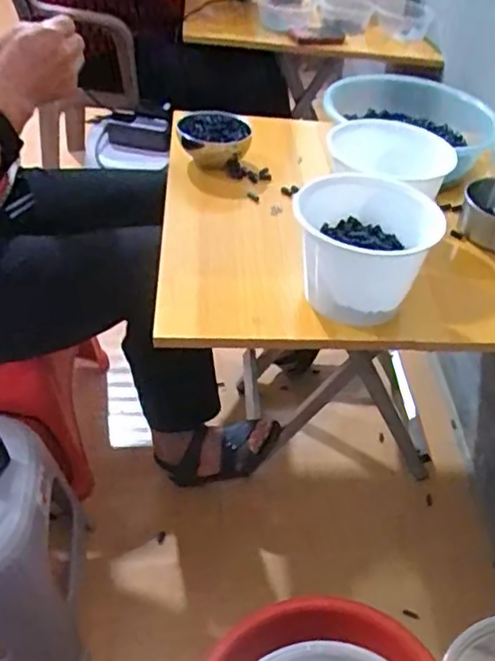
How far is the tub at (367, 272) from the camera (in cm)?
73.7
